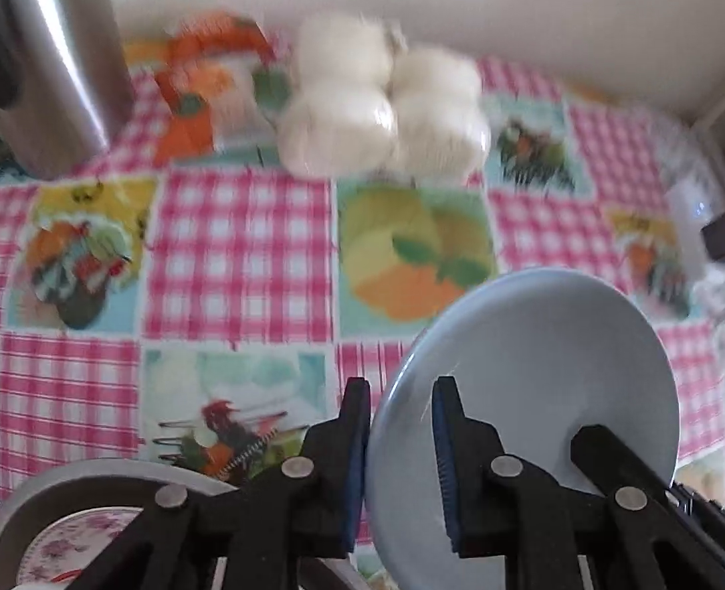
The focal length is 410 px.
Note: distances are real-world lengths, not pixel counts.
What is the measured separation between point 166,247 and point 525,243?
10.36 inches

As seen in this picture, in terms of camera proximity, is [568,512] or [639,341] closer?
[568,512]

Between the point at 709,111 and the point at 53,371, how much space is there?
864 millimetres

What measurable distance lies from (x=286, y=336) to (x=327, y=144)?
0.123 m

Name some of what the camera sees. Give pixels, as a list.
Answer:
- floral plates (87, 548)

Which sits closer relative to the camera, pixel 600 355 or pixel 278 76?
pixel 600 355

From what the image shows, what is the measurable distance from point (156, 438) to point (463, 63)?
33.0 cm

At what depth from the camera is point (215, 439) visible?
0.729ft

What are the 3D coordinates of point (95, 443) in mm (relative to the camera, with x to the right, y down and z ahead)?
(-169, 92, 206)

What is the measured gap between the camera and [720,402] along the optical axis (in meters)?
0.284

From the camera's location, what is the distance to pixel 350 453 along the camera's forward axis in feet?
0.284

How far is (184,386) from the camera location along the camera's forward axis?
0.229 m

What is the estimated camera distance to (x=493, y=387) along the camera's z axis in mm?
136

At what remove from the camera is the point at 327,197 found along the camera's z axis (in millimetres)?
285

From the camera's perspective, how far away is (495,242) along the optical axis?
295mm

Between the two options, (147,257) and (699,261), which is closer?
(147,257)

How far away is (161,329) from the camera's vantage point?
0.779ft

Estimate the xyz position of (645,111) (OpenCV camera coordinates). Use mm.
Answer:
(375, -247, 415)
